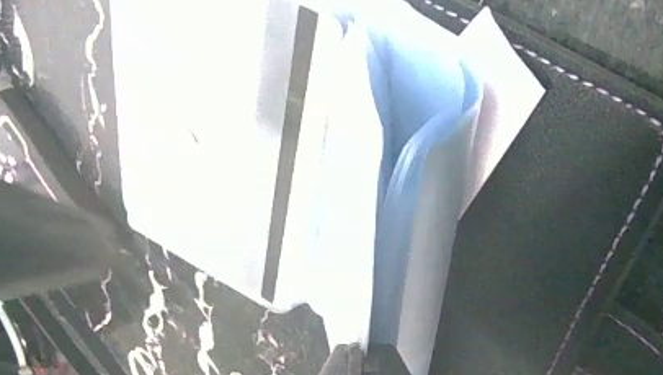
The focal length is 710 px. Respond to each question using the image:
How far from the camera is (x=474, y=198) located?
0.458ft

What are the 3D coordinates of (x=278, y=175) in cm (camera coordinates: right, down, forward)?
(-1.3, -0.3, 18.4)

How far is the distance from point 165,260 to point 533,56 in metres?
0.185

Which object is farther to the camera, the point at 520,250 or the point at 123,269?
the point at 123,269

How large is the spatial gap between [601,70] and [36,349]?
399 mm

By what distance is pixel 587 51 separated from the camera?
0.123 metres

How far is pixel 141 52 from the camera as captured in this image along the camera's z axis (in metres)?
0.211

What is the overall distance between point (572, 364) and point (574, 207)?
1.30 inches

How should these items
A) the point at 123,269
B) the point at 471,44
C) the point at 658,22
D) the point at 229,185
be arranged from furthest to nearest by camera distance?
the point at 123,269
the point at 229,185
the point at 471,44
the point at 658,22

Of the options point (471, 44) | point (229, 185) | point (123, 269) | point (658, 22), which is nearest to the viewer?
point (658, 22)

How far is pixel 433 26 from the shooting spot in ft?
0.457

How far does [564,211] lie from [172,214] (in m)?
0.136

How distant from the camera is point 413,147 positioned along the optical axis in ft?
0.426

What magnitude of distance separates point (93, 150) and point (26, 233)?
0.502ft

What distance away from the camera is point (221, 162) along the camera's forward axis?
0.655ft

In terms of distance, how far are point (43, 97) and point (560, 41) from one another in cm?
23.9

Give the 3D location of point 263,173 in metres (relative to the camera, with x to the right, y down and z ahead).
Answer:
(-0.017, -0.003, 0.188)

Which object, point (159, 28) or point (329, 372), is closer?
point (329, 372)

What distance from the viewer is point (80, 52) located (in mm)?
266

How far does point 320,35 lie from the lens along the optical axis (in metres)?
0.159

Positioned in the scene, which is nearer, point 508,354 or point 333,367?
point 333,367

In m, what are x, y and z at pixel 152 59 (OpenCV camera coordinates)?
(-0.050, -0.035, 0.208)

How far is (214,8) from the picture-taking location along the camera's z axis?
0.602 feet
